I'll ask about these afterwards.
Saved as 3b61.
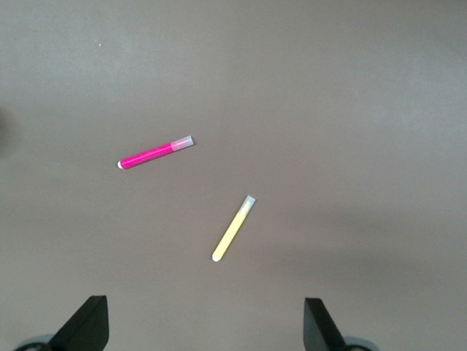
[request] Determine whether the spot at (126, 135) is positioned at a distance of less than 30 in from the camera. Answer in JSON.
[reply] {"estimate": true}
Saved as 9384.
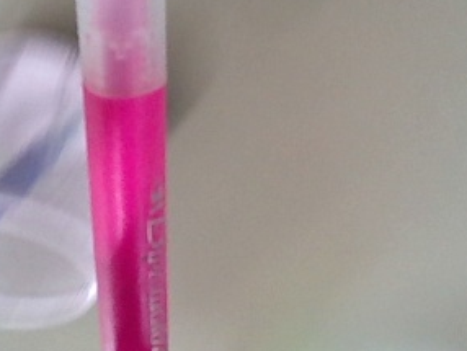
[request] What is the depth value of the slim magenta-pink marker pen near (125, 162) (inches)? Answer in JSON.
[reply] {"estimate_in": 4.4}
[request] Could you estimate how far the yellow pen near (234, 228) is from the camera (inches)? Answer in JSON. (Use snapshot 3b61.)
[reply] {"estimate_in": 22.9}
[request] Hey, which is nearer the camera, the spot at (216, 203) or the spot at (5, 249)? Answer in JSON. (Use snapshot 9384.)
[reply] {"estimate": "spot at (5, 249)"}
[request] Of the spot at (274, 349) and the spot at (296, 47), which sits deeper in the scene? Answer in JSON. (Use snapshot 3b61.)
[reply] {"estimate": "spot at (274, 349)"}
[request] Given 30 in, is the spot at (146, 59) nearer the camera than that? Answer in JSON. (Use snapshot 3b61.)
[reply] {"estimate": true}
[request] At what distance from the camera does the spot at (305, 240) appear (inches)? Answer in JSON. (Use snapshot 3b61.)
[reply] {"estimate_in": 23.3}
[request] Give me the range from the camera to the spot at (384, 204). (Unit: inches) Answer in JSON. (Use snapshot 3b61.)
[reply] {"estimate_in": 22.8}
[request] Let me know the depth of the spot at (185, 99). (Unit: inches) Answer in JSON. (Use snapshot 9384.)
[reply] {"estimate_in": 12.3}
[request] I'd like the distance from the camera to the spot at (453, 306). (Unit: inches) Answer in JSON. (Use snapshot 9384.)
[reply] {"estimate_in": 18.9}
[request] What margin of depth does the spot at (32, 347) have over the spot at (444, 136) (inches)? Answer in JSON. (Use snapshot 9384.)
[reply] {"estimate_in": 8.0}
